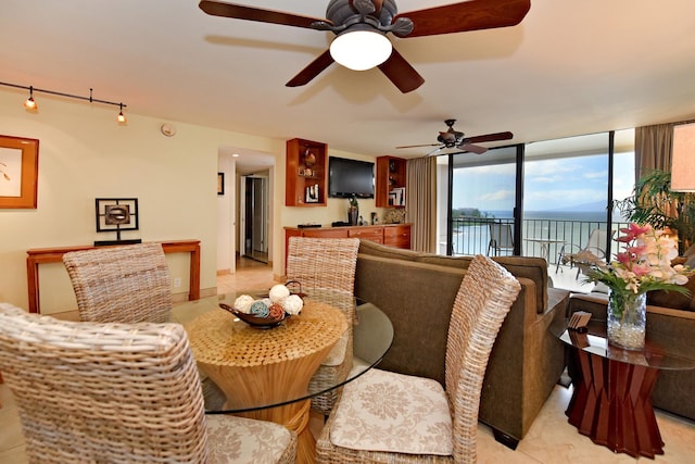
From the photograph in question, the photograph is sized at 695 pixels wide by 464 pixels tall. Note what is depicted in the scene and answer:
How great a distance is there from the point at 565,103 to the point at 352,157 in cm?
361

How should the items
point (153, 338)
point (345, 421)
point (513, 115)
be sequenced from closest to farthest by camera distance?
point (153, 338)
point (345, 421)
point (513, 115)

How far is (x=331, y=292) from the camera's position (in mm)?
2023

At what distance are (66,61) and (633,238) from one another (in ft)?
12.5

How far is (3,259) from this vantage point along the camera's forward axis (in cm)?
305

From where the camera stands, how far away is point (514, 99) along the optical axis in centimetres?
313

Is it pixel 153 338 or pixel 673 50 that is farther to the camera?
pixel 673 50

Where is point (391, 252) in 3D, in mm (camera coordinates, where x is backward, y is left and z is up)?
(-2178, -300, -141)

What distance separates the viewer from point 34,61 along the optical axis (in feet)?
7.82

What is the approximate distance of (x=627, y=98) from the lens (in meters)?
3.05

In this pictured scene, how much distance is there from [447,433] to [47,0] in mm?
2781

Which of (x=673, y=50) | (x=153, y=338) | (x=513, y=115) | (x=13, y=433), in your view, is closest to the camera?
(x=153, y=338)

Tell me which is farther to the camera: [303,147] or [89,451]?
[303,147]

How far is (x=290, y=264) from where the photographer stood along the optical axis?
7.19 ft

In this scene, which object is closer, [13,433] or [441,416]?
[441,416]

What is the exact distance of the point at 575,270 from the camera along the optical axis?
19.2 ft

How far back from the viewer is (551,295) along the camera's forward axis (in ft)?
7.12

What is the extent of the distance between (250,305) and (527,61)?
253cm

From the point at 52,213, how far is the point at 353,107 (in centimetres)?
330

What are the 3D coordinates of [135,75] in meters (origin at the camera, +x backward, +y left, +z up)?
(-2.62, 1.74, 1.28)

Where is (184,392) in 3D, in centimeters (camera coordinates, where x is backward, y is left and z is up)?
(-58, 30, -29)

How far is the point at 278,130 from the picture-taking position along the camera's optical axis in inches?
175

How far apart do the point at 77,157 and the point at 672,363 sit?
495 centimetres
